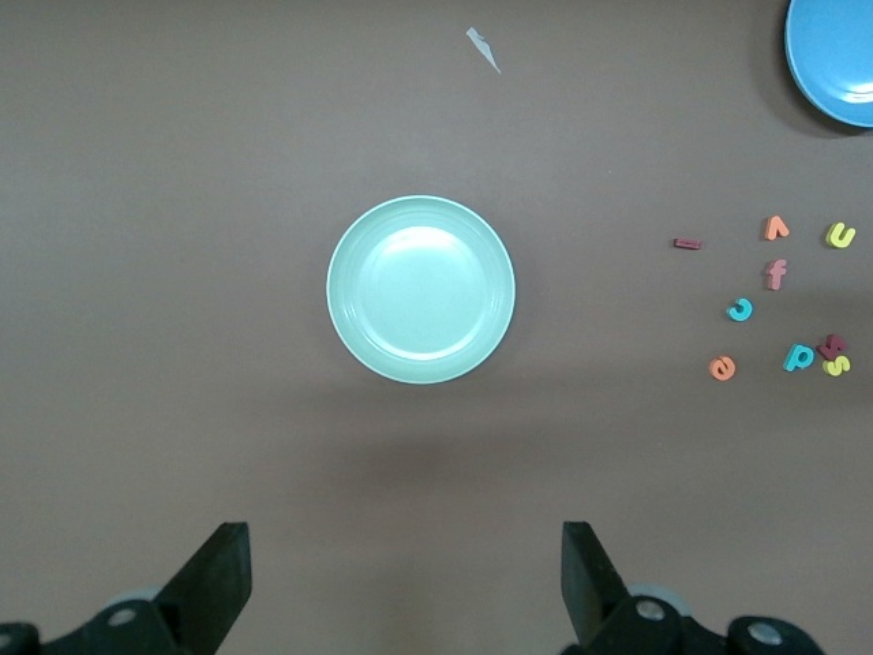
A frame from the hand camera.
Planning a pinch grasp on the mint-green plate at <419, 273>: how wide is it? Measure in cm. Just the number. 19.7
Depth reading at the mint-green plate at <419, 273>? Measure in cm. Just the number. 57.2
